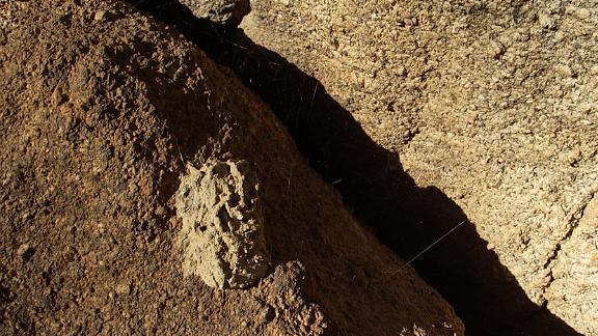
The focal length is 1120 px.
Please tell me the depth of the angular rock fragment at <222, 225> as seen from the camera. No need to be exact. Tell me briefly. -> The depth is 1.1 meters.
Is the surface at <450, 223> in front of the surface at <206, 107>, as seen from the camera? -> No.
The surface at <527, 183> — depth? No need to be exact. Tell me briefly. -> 1.4 meters or so.
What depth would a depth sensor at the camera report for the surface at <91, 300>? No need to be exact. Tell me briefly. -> The depth is 1.1 meters.
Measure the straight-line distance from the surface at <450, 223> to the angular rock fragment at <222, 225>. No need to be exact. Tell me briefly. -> Roughly 0.4 meters in a straight line.
